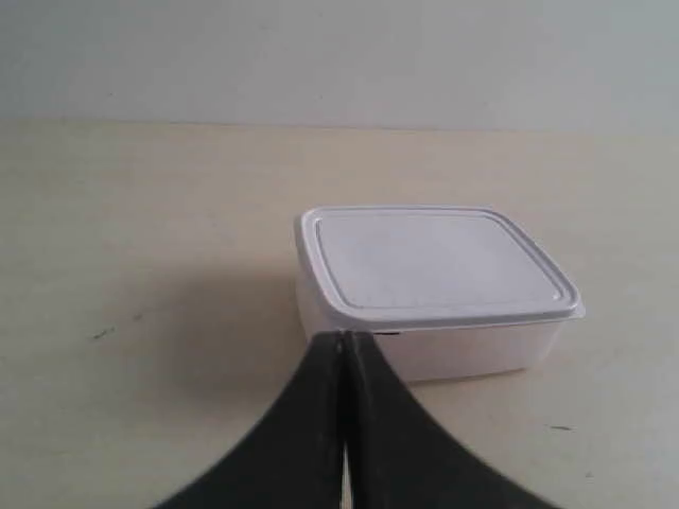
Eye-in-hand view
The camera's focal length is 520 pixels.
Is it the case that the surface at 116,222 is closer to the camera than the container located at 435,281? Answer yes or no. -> no
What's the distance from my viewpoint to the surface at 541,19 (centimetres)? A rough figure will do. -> 69 cm
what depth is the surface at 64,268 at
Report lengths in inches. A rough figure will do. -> 16 in
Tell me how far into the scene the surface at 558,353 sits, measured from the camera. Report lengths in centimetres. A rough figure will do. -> 40 cm
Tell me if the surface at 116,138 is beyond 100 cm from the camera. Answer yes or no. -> no
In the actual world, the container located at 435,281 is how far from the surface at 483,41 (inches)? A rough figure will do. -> 18 in
